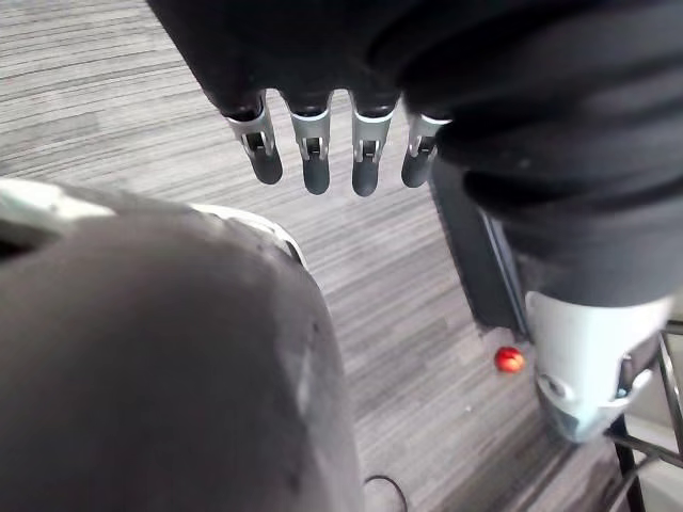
From the lens, point 173,282 is about 10.5 centimetres away.
The range from the camera to point 444,131 is 6.7 centimetres.
Measured from the camera, point 159,133 is 54.0 centimetres away.
Between point 308,234 and point 329,21, the one that lies farther from the camera is point 308,234.
The camera is separated from point 128,485 by 6.2 centimetres.
